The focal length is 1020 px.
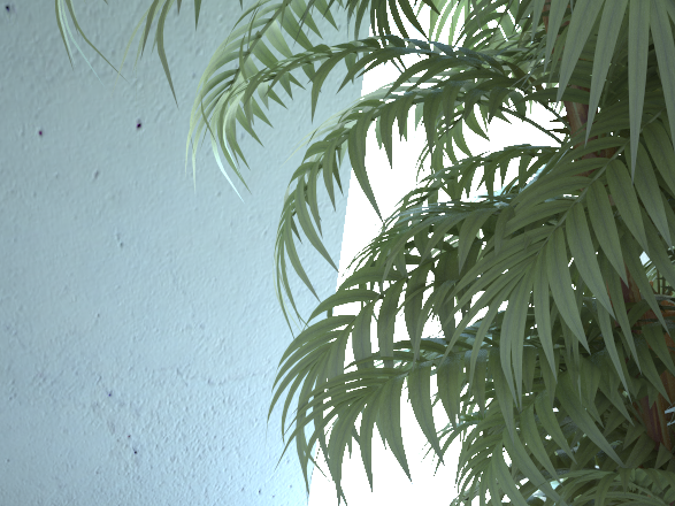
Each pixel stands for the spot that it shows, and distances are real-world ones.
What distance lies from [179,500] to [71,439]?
1.26 ft

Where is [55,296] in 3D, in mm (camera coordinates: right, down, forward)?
(-523, 80, 1871)

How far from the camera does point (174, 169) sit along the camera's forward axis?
1.79m

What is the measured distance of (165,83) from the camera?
5.49 ft

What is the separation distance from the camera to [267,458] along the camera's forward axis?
95.6 inches

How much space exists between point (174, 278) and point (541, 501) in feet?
3.51

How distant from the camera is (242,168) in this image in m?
1.84

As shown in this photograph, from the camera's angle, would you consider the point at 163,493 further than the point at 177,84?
Yes

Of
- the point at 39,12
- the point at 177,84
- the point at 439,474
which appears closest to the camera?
the point at 39,12

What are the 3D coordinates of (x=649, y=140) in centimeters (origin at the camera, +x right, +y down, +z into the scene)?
(23, -8, 77)

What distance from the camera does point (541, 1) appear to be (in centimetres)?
59

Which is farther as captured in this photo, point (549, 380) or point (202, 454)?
point (202, 454)

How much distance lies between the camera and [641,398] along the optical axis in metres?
0.93

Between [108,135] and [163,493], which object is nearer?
[108,135]

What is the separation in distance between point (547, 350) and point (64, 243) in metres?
1.28

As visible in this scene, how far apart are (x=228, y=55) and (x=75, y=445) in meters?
1.30

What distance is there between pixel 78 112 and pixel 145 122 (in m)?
0.12

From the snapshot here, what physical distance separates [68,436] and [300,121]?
852 mm

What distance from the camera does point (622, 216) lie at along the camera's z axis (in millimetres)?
722

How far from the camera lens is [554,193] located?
0.77m

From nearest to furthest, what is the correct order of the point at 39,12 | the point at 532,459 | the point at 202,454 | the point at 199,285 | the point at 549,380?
the point at 549,380
the point at 532,459
the point at 39,12
the point at 199,285
the point at 202,454

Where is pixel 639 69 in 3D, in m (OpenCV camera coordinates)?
(0.15, -0.09, 0.53)

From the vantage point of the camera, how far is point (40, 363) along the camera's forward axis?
6.44 feet
